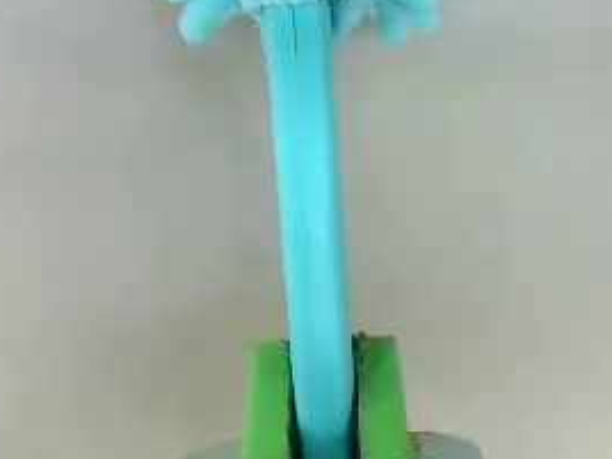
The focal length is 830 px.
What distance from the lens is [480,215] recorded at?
238mm

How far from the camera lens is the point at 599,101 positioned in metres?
0.232

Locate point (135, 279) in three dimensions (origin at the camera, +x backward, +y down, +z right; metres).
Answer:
(-0.242, 0.015, -0.050)

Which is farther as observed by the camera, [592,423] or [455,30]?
[592,423]

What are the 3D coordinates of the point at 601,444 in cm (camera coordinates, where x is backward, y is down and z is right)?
(-25.2, 7.1, 9.5)

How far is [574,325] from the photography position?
0.801 ft

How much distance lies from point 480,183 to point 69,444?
150 millimetres

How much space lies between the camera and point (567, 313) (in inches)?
9.59

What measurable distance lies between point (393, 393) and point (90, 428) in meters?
0.151

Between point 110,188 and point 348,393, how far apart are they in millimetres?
131

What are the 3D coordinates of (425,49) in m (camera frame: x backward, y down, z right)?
(-0.229, -0.051, 0.034)

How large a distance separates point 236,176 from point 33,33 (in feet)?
0.241

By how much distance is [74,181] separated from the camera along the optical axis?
23.7cm

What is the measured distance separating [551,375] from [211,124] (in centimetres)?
12.8

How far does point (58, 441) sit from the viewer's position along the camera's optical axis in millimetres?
252

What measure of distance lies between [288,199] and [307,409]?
0.033 meters

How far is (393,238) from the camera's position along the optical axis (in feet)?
0.785

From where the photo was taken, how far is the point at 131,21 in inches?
8.98

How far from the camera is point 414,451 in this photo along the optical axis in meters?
0.118
